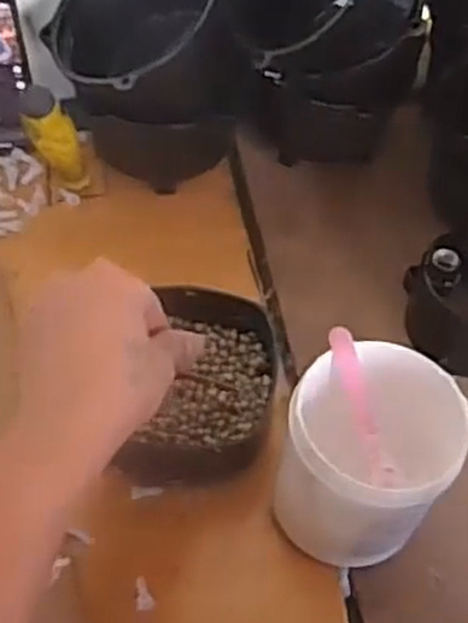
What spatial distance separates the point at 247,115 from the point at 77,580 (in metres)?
0.35

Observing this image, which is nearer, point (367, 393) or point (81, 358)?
point (81, 358)

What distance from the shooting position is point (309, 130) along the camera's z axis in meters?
0.64

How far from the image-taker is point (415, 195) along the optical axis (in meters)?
0.64

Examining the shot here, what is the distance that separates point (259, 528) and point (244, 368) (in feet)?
0.35

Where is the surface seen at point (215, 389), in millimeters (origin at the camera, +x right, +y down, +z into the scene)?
(-12, 51, 536)

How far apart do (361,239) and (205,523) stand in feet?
0.85

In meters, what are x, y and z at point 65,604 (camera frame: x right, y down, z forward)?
(-0.098, 0.171, 0.478)

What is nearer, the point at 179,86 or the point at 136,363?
the point at 136,363

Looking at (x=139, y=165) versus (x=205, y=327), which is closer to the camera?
(x=205, y=327)

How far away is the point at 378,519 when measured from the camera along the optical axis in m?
0.42

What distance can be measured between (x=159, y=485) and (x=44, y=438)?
159 mm

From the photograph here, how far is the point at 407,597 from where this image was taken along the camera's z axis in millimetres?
477

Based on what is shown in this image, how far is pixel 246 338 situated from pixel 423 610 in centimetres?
20.9

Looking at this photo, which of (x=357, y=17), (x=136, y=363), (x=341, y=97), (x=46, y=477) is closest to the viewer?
(x=46, y=477)

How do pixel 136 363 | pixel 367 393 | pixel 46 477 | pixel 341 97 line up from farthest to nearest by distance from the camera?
pixel 341 97
pixel 367 393
pixel 136 363
pixel 46 477

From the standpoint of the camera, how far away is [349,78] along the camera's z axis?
60.2 centimetres

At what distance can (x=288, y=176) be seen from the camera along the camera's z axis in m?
0.68

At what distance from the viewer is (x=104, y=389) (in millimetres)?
392

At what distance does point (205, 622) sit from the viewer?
460 mm

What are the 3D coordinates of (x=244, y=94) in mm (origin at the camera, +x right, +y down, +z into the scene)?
(9, -155, 626)

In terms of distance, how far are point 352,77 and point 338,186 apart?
0.304ft

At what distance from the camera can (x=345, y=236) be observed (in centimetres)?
64.9
